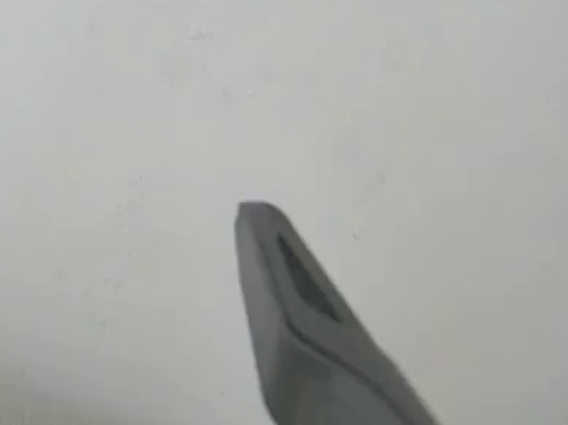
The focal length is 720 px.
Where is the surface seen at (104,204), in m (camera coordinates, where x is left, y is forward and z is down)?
(0.125, 0.503, -0.004)

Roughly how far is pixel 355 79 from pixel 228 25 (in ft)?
0.309

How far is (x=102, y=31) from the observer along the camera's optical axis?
439mm

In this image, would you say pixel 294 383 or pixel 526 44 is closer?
pixel 294 383

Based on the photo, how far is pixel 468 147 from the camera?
54.0 cm

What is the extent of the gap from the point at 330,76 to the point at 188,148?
10.5cm

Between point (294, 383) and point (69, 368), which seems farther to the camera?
point (69, 368)

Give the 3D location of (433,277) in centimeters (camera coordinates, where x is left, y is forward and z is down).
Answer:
(-10.6, 59.0, 4.7)

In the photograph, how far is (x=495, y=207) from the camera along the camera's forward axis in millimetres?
568

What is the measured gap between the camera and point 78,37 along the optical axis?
0.437 metres

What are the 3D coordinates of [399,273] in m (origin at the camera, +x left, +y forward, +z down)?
(-0.081, 0.582, 0.043)

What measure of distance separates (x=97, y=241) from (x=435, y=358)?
0.935 feet

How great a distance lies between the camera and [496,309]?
2.023 ft

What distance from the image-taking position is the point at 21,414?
0.436 meters

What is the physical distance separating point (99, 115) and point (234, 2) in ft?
0.376

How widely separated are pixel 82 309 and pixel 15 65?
0.662 feet

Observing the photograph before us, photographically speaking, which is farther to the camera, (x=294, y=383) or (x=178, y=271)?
(x=178, y=271)

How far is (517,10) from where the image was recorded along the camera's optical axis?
49.6 cm

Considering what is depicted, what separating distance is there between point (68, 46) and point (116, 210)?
0.127 meters

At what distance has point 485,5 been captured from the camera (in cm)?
48.9

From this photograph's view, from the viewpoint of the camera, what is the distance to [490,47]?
505mm
